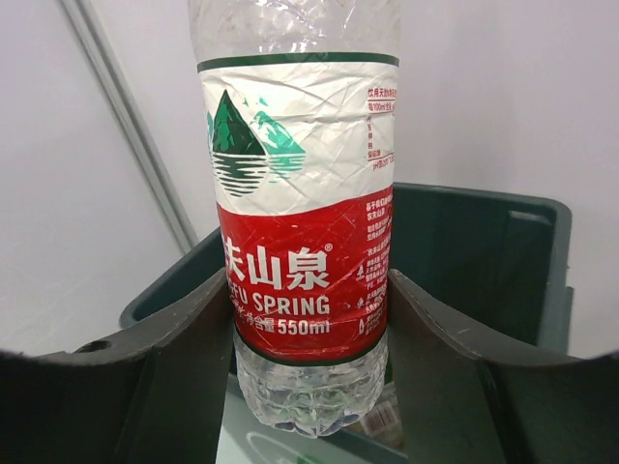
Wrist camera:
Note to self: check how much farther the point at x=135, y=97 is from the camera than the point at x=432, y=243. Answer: ~15.0 centimetres
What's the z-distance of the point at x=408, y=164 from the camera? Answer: ~39.3 centimetres
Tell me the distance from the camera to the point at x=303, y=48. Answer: ~8.7 centimetres
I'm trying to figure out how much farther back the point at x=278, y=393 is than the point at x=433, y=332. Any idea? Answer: ~3.9 centimetres
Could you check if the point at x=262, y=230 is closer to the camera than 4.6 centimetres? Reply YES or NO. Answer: NO
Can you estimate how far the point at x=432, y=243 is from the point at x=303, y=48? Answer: ~35.2 centimetres
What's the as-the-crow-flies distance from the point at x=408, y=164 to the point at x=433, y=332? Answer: ~33.0 centimetres
